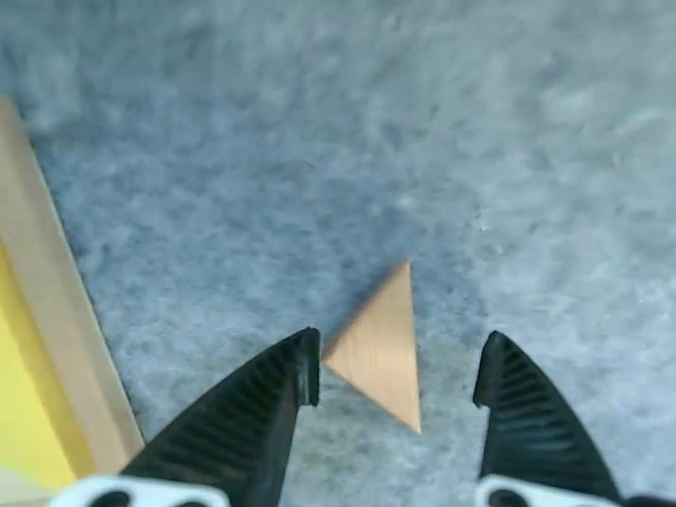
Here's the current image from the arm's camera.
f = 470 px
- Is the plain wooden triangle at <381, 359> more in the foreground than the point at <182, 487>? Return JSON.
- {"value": false}
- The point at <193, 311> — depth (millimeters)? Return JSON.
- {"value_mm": 127}
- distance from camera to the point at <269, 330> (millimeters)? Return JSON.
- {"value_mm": 129}
